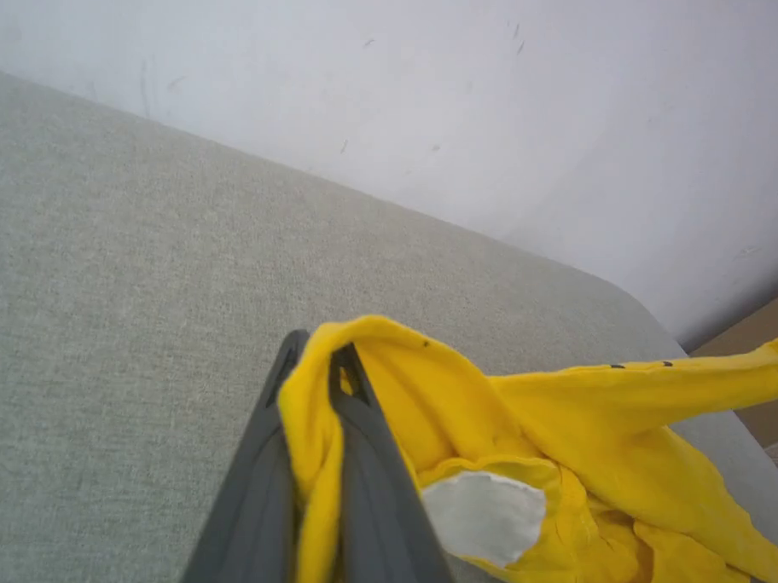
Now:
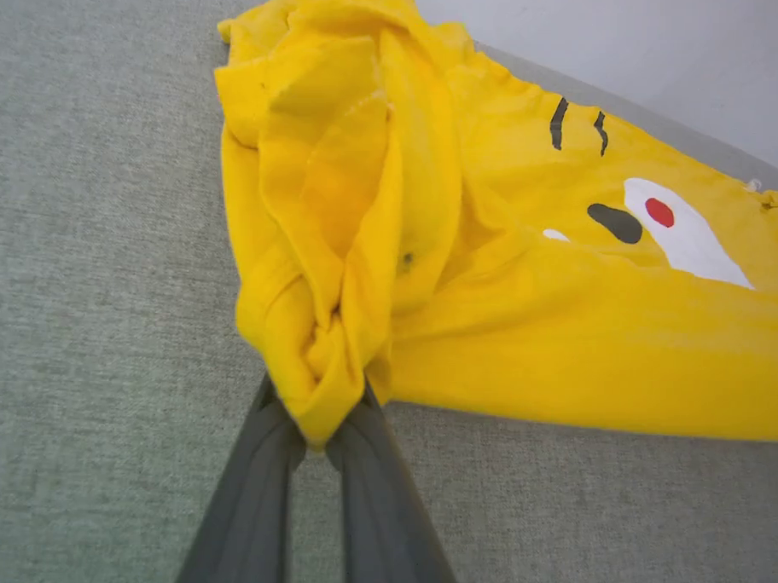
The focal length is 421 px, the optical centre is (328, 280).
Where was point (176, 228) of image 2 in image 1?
[165, 325]
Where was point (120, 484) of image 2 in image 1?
[132, 486]
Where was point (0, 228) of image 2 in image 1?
[49, 324]
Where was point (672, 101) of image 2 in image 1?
[522, 233]
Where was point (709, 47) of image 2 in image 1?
[539, 196]
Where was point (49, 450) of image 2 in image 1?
[86, 464]
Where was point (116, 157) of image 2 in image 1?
[124, 279]
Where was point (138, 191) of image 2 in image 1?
[139, 301]
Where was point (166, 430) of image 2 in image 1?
[161, 452]
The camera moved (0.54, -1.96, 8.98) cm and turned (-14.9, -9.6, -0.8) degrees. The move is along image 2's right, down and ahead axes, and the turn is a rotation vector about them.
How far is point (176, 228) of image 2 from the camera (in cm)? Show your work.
In image 1: (165, 325)
Lens distortion: small
Corrected for the turn = (165, 325) rotated by (14.9, 9.6, 0.8) degrees = (242, 213)
Parallax in x = 242 − 176 = 66 px
Pixels from centre = 242 − 328 = -86 px
Depth = (focal length × move right − pixels from centre × move ahead) ÷ parallax = (421 × 0.54 − (-86) × 8.98) ÷ 66 = (227.34 − (-772.28)) ÷ 66 = 999.62 ÷ 66 = 15.1 cm
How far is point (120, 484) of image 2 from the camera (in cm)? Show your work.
In image 1: (132, 486)
Lens distortion: small
Corrected for the turn = (132, 486) rotated by (14.9, 9.6, 0.8) degrees = (223, 354)
Parallax in y = 354 − 484 = -130 px
Pixels from centre = 354 − 280 = 74 px
Depth = (focal length × move down − pixels from centre × move ahead) ÷ parallax = (421 × (-1.96) − 74 × 8.98) ÷ (-130) = (-825.16 − 664.52) ÷ (-130) = -1489.68 ÷ (-130) = 11.5 cm
